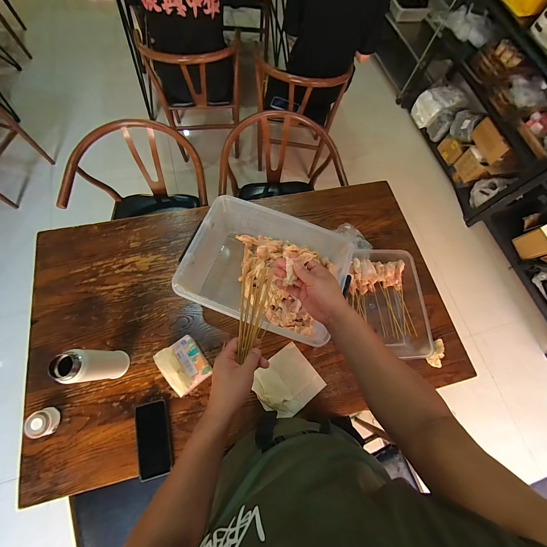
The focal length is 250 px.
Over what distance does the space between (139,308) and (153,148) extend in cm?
71.8

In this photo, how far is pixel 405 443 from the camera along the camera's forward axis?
1.181 ft

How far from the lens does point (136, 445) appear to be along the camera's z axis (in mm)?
598

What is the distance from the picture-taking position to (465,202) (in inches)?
72.25

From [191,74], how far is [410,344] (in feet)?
5.163

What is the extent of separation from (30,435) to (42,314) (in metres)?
0.295

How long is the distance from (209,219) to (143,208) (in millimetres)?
734

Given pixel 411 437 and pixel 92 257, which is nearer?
pixel 411 437

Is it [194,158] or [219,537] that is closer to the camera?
[219,537]

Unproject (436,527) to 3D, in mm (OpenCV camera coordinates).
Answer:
(132, 205, 198)

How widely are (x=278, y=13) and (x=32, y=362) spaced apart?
2.589 metres

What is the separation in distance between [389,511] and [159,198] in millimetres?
1300

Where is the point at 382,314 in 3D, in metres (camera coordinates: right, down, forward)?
(0.321, 0.121, 0.722)

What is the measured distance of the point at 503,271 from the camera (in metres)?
1.627

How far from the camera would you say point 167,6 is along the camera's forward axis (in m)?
1.018

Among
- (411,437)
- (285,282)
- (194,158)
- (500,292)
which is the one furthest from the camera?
(500,292)

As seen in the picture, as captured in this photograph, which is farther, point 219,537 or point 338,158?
point 338,158

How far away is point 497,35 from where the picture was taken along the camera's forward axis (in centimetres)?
152.4

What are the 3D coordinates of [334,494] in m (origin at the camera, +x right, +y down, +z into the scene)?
(0.063, 0.228, 0.253)

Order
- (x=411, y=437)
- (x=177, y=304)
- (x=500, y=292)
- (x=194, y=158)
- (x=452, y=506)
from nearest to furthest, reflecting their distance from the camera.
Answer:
(x=452, y=506) → (x=411, y=437) → (x=177, y=304) → (x=194, y=158) → (x=500, y=292)

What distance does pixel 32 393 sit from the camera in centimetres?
62.6

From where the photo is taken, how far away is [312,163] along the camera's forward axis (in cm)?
173.6

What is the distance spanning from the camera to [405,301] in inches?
29.02
